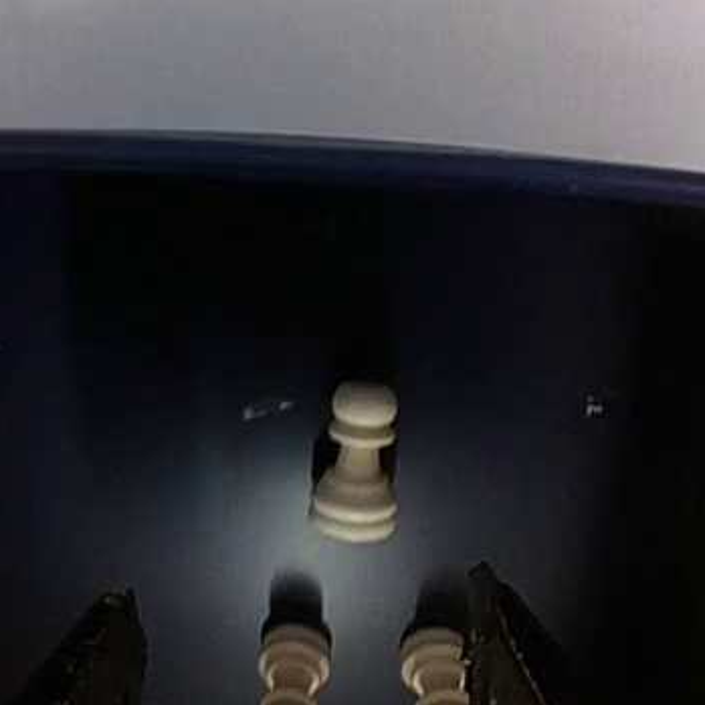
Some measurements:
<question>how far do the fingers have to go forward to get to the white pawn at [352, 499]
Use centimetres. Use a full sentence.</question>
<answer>The along-axis distance from the fingertips to the white pawn at [352, 499] works out to 2.8 centimetres.</answer>
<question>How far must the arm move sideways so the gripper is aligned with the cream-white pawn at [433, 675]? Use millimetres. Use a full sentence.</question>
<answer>The sideways correction needed to align the end effector with the cream-white pawn at [433, 675] is 28 millimetres to the right.</answer>
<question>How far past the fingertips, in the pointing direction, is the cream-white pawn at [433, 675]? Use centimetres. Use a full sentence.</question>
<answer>The forward distance from the fingertips along the approach axis to the cream-white pawn at [433, 675] is 1.7 centimetres.</answer>
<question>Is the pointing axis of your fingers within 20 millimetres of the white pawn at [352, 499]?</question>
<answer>yes</answer>
